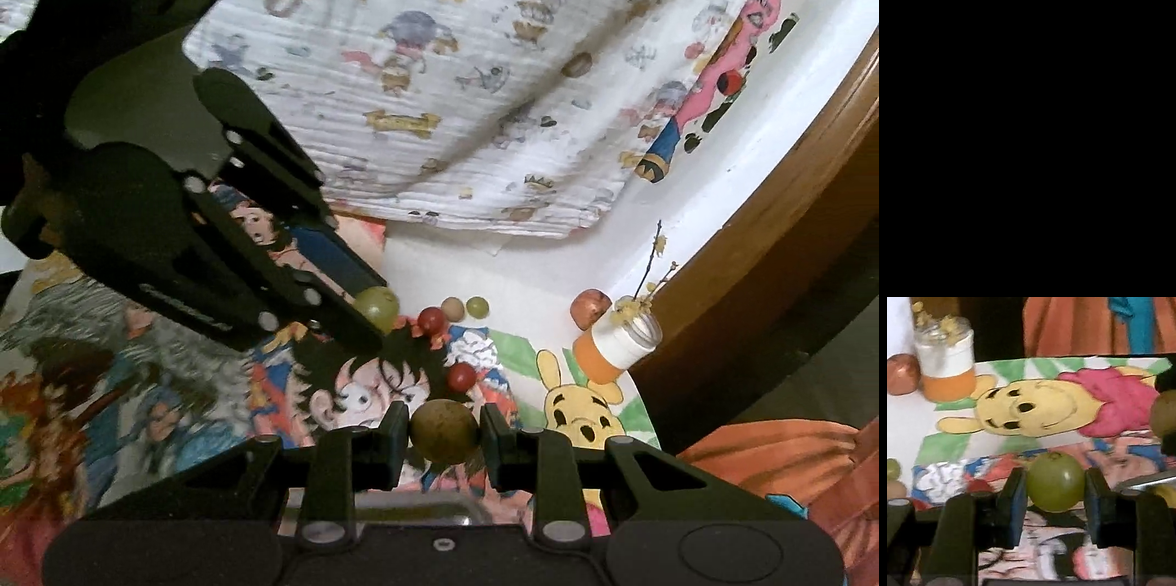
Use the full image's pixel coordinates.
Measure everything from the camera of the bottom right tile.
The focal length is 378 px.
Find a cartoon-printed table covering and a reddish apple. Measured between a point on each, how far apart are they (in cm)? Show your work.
Cartoon-printed table covering: at (1030, 390), depth ≈ 54.7 cm
Reddish apple: at (900, 373), depth ≈ 52.7 cm
Difference across the image ≈ 19.6 cm
Depth difference = 54.7 - 52.7 = 2.0 cm
Distance = √(difference across the image² + depth difference²) = √(19.6² + 2.0²) = 19.7 cm
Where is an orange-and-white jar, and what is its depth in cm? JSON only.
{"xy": [945, 360], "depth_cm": 49.2}
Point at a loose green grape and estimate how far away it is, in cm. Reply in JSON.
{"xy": [889, 470], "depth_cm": 37.4}
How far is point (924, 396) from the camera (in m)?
0.549
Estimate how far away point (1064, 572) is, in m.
0.283
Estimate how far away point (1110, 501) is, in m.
0.108
